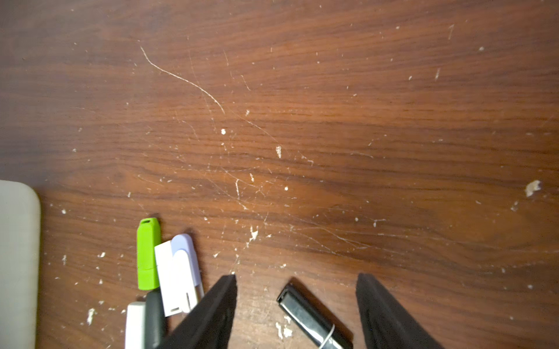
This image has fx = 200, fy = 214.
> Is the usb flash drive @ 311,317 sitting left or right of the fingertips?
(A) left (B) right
B
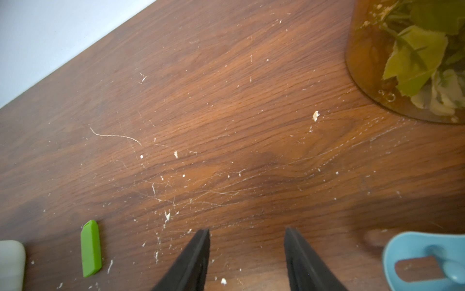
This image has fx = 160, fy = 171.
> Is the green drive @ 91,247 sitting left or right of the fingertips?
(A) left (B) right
A
